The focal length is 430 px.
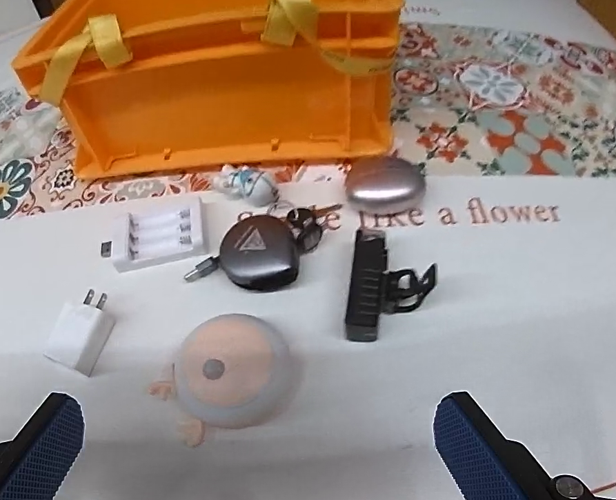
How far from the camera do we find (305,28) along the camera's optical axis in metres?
0.240

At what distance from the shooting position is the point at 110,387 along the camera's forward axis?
0.255 meters

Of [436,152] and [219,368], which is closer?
[219,368]

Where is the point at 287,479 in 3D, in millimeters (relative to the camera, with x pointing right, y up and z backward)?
(-9, -133, -222)

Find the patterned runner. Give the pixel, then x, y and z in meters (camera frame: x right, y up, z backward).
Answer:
[514,104], at (0.227, 0.158, -0.405)

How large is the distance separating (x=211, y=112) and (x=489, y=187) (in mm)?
239

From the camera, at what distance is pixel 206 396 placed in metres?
0.224

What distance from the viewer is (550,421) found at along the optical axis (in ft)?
0.760

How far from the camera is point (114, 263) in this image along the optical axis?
0.298 meters

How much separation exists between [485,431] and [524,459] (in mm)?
13

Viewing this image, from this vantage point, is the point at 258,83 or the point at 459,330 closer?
the point at 459,330

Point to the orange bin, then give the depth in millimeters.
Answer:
(225, 90), 304 millimeters

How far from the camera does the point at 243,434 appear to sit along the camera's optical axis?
0.783 ft

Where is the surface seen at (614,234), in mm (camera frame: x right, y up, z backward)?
(278, 19, -312)

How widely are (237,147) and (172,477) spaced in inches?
10.28

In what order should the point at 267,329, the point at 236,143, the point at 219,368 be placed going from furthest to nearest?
the point at 236,143, the point at 267,329, the point at 219,368

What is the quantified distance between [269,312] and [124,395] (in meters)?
0.114

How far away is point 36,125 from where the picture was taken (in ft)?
1.435

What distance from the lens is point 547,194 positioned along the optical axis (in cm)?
33.6
